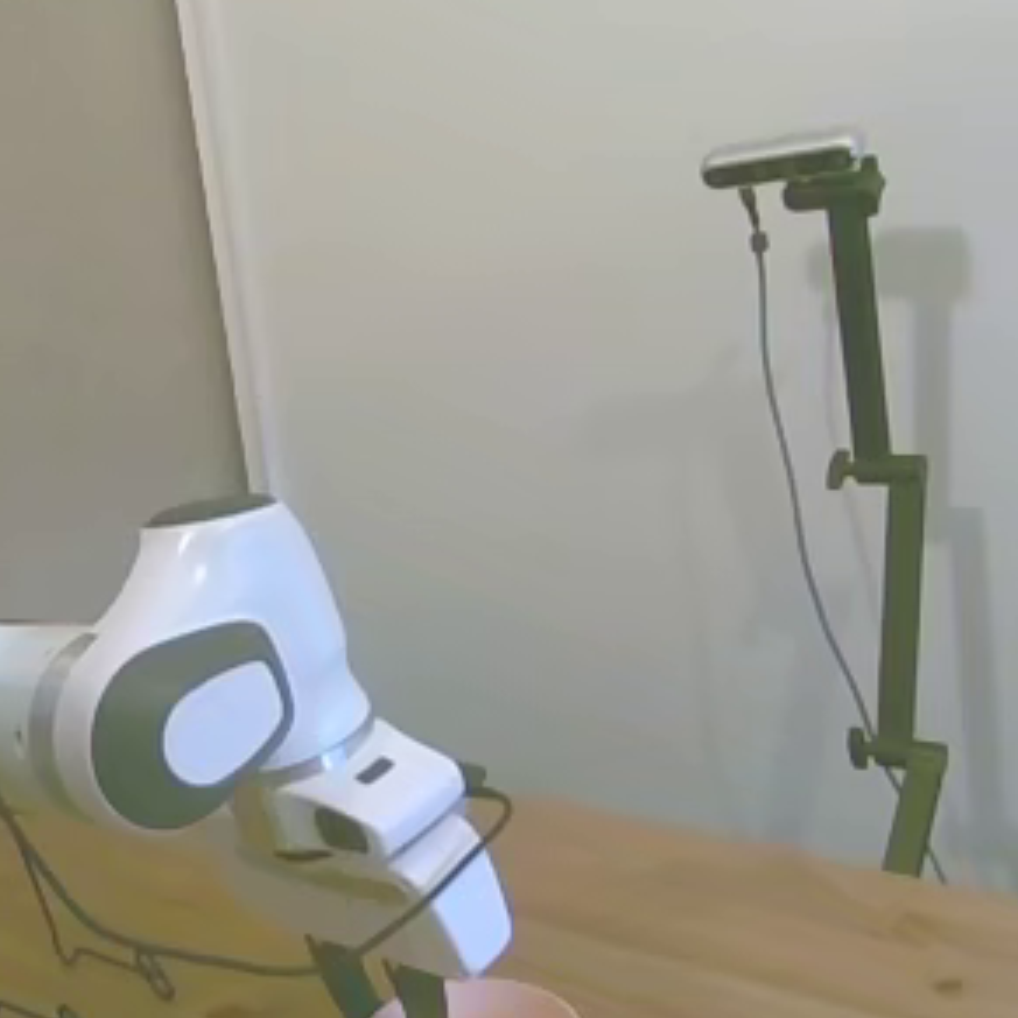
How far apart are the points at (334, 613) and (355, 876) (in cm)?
13.8
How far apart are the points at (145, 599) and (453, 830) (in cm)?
18.9
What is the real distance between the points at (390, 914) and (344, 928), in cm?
4.6
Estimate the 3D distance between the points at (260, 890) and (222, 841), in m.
0.04
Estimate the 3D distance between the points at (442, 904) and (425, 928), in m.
0.03
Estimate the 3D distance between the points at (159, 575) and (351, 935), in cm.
23.0
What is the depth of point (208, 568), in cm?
64.3
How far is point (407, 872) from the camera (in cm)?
65.7
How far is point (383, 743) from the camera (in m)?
0.70
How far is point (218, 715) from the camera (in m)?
0.61
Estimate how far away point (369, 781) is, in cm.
67.5
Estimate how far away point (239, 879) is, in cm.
79.2
